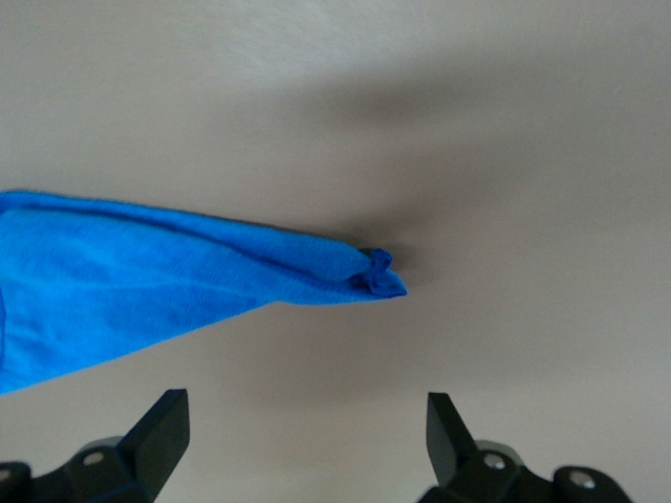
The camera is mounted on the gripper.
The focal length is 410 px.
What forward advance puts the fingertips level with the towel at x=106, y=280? ~13.7 cm
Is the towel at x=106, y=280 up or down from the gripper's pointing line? up
